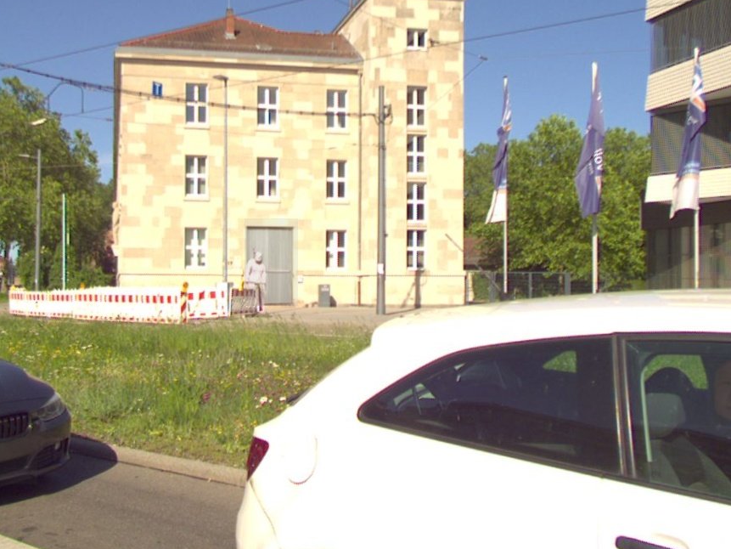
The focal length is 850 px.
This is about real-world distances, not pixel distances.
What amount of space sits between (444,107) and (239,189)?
11.1 meters

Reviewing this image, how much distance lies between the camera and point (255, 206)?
42.1 m

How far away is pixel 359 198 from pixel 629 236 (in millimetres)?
30077

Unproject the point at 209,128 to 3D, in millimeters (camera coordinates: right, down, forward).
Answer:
(-7835, -7059, 41466)

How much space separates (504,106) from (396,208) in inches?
701

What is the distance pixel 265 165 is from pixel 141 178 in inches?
247

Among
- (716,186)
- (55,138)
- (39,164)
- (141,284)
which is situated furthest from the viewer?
(39,164)

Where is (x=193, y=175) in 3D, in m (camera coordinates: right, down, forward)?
(-8.63, -4.78, 41.40)

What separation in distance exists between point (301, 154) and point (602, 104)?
842 inches

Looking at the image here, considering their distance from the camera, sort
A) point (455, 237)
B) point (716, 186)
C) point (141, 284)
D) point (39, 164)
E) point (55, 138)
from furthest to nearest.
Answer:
point (39, 164), point (55, 138), point (455, 237), point (141, 284), point (716, 186)

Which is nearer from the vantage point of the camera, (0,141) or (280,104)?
(280,104)

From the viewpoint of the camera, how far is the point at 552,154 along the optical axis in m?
69.6

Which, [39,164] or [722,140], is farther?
[39,164]

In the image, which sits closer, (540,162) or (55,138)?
(55,138)

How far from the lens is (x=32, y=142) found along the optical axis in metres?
61.1

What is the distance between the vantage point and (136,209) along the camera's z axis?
40.3 m

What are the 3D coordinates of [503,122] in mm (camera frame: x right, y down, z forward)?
(3869, -4230, 24911)

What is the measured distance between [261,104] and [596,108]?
23939 millimetres

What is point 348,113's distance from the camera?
43652 mm

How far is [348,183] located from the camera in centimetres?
4357

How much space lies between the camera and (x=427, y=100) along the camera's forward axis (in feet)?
142

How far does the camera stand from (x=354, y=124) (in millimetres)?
43694

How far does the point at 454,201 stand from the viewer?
143ft
